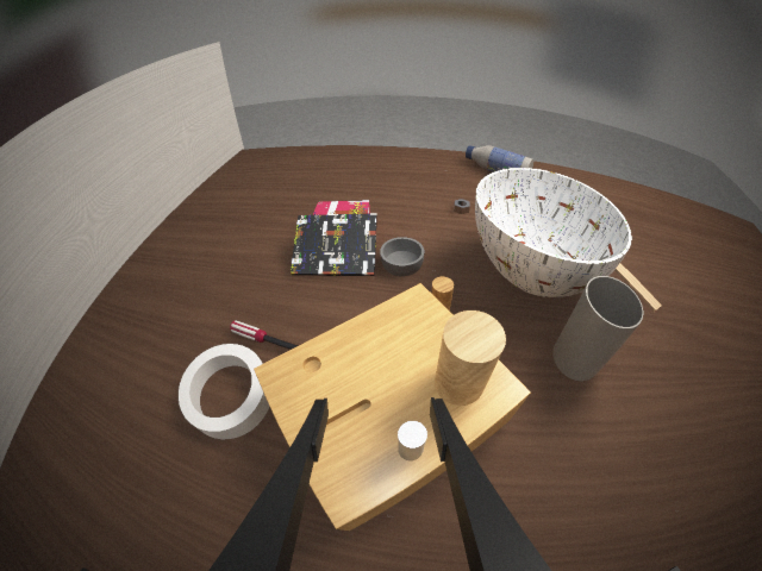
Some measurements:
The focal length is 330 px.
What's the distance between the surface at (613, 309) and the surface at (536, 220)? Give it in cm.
20.3
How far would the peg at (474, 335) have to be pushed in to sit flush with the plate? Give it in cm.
6.7
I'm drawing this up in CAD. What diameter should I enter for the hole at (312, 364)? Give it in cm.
1.6
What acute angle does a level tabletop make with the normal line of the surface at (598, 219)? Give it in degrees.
13
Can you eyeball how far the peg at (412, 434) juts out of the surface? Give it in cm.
3.7
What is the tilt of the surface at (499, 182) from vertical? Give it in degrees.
6
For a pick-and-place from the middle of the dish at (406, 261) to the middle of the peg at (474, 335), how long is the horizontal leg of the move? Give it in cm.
22.2
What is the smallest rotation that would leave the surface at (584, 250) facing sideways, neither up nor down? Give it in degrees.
36
